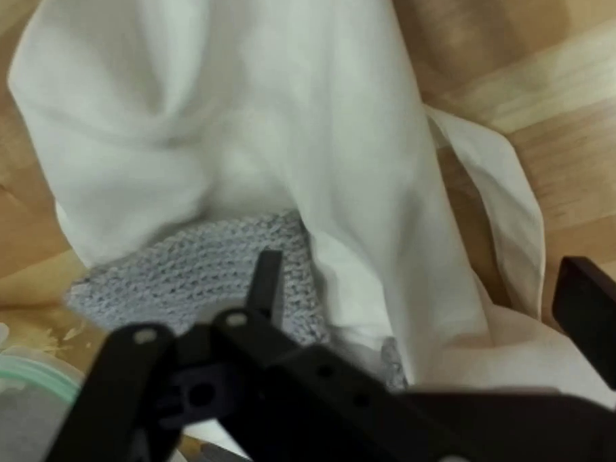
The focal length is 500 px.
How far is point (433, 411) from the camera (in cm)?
8.7
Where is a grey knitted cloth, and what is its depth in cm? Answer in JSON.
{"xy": [195, 266], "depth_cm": 23.3}
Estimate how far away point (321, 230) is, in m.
0.219
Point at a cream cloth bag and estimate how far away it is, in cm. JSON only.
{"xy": [249, 110], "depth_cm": 21.6}
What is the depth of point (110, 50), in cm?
18.6
